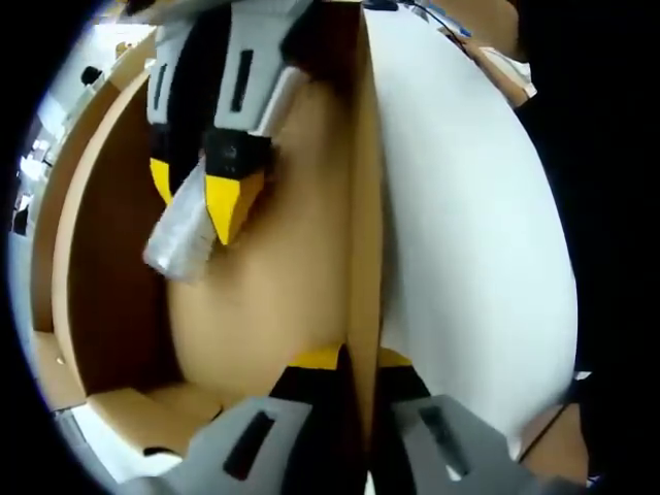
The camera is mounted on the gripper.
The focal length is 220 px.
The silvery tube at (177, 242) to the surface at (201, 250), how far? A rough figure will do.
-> 16 mm
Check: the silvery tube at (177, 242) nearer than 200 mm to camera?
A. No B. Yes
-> B
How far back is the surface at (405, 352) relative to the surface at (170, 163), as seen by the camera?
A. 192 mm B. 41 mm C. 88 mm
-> B
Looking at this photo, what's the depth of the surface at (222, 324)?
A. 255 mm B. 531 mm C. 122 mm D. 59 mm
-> C
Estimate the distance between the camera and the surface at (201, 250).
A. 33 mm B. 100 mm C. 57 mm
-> B
